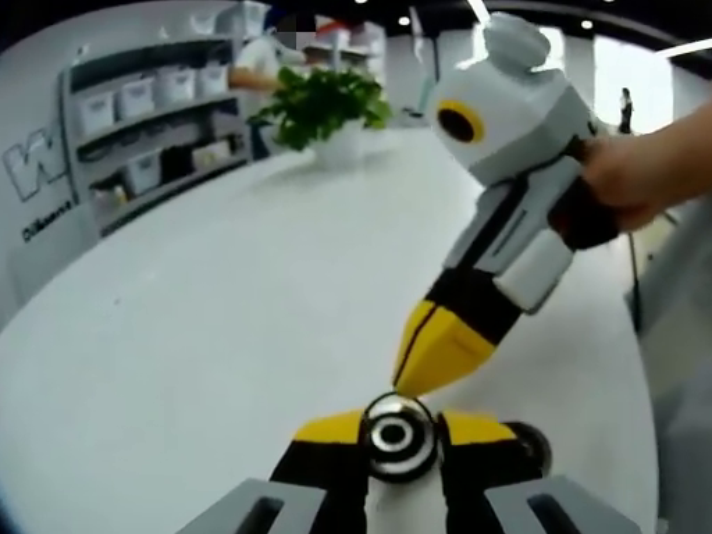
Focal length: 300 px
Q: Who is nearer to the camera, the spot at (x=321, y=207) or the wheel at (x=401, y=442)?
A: the wheel at (x=401, y=442)
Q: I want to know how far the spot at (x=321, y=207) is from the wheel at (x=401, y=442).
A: 43.4 cm
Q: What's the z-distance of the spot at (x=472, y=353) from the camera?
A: 11.2 cm
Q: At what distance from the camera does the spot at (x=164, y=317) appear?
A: 27.8 cm
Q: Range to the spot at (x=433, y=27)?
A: 370.7 cm
